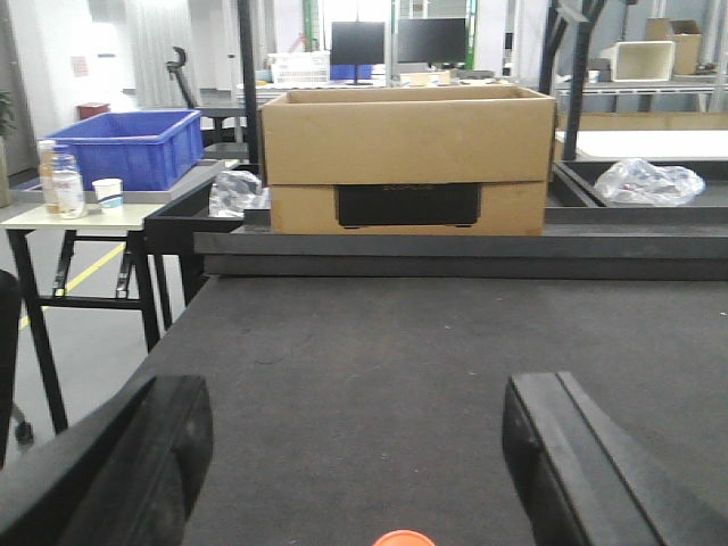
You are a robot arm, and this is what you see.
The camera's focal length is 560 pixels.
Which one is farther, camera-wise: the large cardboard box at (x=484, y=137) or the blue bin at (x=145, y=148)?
the blue bin

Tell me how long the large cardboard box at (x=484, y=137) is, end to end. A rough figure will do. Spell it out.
eighteen inches

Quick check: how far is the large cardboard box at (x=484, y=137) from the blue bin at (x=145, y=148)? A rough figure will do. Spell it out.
thirty-eight inches

